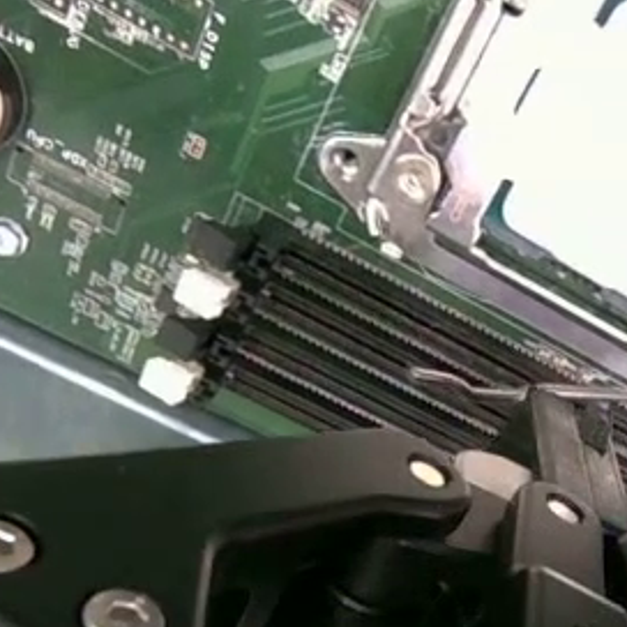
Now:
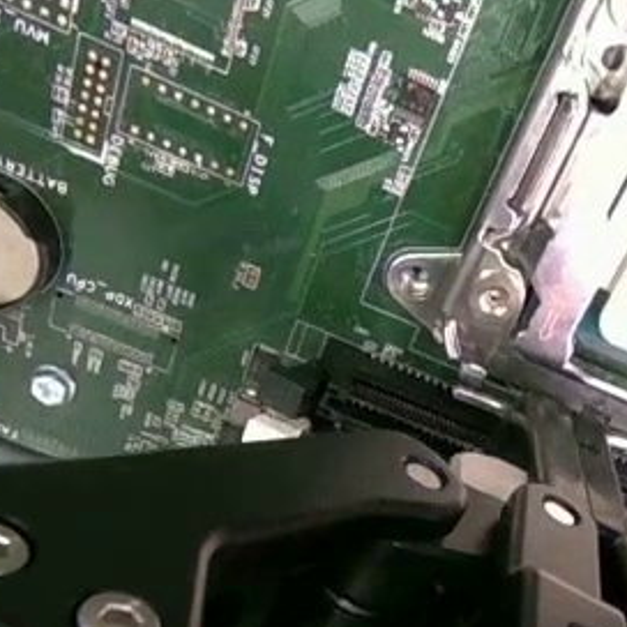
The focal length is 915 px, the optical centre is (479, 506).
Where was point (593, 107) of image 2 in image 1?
[505, 9]
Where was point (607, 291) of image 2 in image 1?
[511, 182]
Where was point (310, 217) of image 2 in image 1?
[253, 95]
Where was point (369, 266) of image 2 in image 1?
[304, 145]
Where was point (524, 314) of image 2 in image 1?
[438, 197]
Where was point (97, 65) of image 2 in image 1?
out of view
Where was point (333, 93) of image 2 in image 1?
out of view
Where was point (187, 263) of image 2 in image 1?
[139, 129]
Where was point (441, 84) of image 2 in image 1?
out of view
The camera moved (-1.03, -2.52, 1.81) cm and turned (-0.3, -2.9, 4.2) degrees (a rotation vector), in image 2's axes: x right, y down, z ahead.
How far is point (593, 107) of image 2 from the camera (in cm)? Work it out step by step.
In image 1: (505, 9)
Lens distortion: small
Corrected for the turn = (505, 9) rotated by (0.3, 2.9, -4.2) degrees = (515, 0)
Disparity in y = 0 − 107 = -107 px
Pixels from centre = 0 − 506 = -506 px
Depth = (focal length × move down − pixels from centre × move ahead) / disparity = (915 × (-2.52) − (-506) × 1.81) / (-107) = (-2305.8 − (-915.86)) / (-107) = -1389.94 / (-107) = 13.0 cm
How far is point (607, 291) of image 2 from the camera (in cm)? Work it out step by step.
In image 1: (511, 182)
Lens distortion: small
Corrected for the turn = (511, 182) rotated by (0.3, 2.9, -4.2) degrees = (533, 173)
Disparity in y = 173 − 291 = -118 px
Pixels from centre = 173 − 506 = -333 px
Depth = (focal length × move down − pixels from centre × move ahead) / disparity = (915 × (-2.52) − (-333) × 1.81) / (-118) = (-2305.8 − (-602.73)) / (-118) = -1703.07 / (-118) = 14.4 cm
